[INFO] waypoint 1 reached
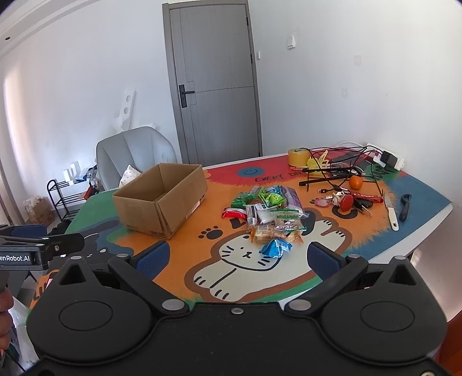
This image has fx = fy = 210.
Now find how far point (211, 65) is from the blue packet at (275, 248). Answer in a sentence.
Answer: That's roughly 205.5 centimetres.
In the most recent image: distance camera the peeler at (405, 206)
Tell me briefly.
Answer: Looks like 43.4 centimetres.
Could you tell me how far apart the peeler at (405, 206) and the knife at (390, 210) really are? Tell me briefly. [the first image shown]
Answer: 4.9 centimetres
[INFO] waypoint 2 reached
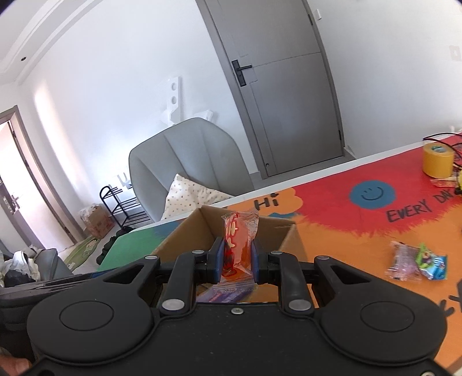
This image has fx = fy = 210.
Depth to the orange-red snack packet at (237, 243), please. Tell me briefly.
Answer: Depth: 13.0 centimetres.
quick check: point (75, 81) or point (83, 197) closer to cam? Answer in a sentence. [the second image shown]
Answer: Point (75, 81) is nearer.
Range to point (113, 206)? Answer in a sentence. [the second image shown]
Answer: That's 222.7 centimetres.
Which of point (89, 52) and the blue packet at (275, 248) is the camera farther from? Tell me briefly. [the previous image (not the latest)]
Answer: point (89, 52)
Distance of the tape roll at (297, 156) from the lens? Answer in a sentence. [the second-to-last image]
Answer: The camera is 74.4 centimetres from the tape roll at (297, 156).
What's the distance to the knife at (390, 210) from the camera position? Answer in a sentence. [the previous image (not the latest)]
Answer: The depth is 44.7 centimetres.
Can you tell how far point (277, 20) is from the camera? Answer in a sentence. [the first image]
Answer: It's about 127.3 centimetres away.
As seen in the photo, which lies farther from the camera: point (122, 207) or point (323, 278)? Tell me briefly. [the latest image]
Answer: Point (122, 207), I'd say.
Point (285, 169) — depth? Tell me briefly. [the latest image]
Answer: Looks like 203.4 centimetres.
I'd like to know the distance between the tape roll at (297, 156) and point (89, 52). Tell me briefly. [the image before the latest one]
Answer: About 226.9 centimetres.
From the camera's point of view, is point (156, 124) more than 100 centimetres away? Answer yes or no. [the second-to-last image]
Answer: yes
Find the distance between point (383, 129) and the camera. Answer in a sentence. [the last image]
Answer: Point (383, 129) sits about 106.8 centimetres away.
